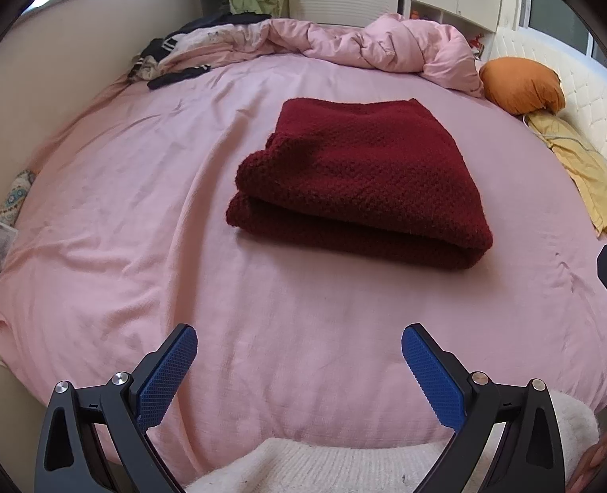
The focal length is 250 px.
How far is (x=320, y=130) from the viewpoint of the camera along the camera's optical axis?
0.23 m

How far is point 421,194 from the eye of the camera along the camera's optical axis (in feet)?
0.63

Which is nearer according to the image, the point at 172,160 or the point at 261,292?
the point at 261,292

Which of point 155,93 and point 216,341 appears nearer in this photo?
point 216,341

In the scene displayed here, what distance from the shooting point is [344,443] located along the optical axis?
0.435ft

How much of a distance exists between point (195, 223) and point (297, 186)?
0.379 ft

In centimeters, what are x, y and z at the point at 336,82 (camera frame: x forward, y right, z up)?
(51.8, 8.6, 41.6)

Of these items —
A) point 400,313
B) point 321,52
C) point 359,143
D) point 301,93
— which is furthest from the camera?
point 321,52

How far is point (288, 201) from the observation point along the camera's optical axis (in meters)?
0.20

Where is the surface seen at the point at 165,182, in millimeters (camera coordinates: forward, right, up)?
(289, -187, 90)

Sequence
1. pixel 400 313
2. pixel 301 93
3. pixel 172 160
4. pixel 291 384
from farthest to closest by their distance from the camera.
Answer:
1. pixel 301 93
2. pixel 172 160
3. pixel 400 313
4. pixel 291 384

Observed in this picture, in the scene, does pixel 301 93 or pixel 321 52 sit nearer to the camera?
pixel 301 93

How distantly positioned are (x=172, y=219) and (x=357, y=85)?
54.8cm

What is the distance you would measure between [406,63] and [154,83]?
33.22 inches

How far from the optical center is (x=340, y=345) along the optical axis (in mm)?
179

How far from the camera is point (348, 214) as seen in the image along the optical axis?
0.20 metres

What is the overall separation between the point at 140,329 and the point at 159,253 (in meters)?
0.08

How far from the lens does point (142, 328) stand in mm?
167

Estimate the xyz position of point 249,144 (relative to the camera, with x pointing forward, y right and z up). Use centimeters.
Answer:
(33.9, -8.0, 15.4)

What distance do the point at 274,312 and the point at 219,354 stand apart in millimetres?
57

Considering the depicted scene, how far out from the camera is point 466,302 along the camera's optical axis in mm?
195

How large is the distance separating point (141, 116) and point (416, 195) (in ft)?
2.09

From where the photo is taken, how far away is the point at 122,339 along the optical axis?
0.16 meters
